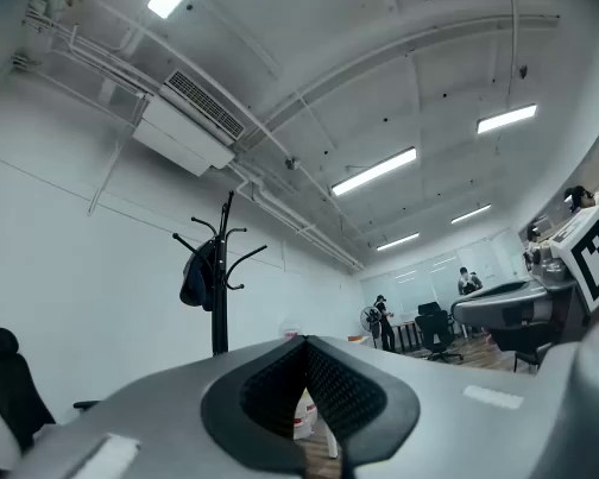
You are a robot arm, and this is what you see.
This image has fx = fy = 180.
[request] Quick one: depth of the point at <460, 246>?
[reply] roughly 4.0 meters
[request] Quick one: depth of the point at <388, 112>?
[reply] roughly 2.1 meters
[request] Estimate how far from the lens the point at <380, 249> is.
[reply] roughly 4.5 meters
[request] Which one is farther, camera-wise: the point at <367, 297> or the point at <327, 168>?
[reply] the point at <367, 297>
[request] Tell me the distance from the viewpoint to the point at <156, 175>.
[reply] roughly 1.5 meters
[request] Along the viewing direction, how far away is the point at <157, 169>?
[reply] roughly 1.5 meters
